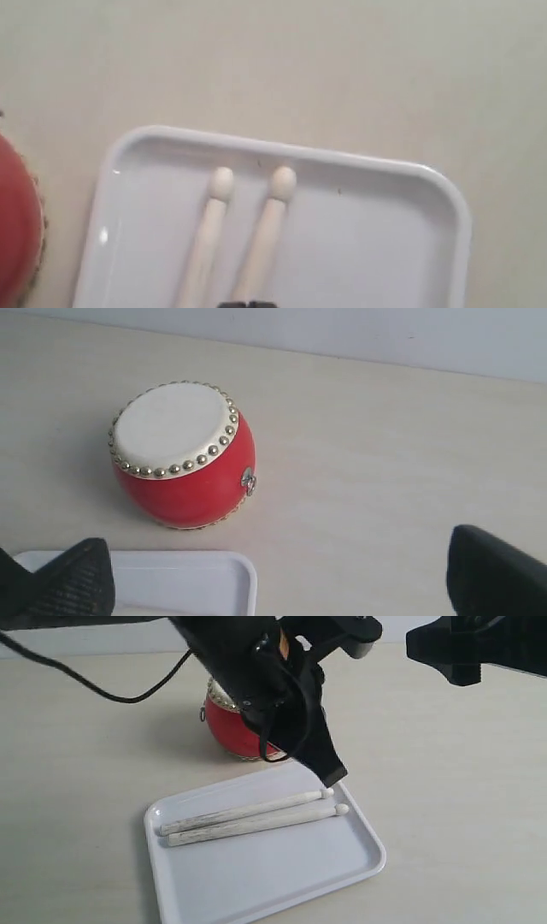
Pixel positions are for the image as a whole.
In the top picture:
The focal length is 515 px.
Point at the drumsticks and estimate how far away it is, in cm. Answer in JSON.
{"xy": [271, 220], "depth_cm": 27.6}
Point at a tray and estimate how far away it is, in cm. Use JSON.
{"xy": [384, 269], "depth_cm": 26.6}
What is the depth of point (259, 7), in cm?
28.9
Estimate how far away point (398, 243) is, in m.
0.27
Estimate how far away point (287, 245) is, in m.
0.27
